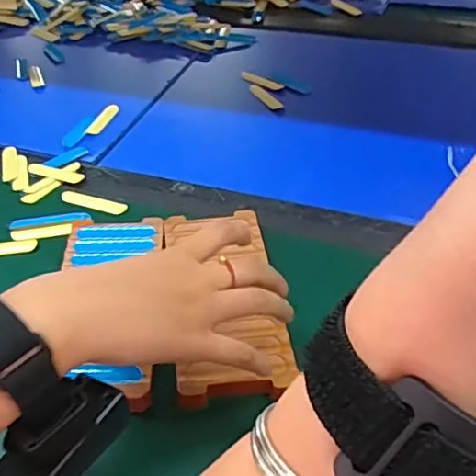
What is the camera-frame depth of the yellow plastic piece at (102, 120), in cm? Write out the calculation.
Edges: (116, 104), (89, 135)
Physical span across the line of sight ≈ 4.3 cm
Span in the image = sqrt((116 - 89)^2 + (135 - 104)^2) = 41 px
Focal length ≈ 590 px
Depth = focal length * physical span / span in the image = 590 * 4.3 / 41 = 61.9 cm
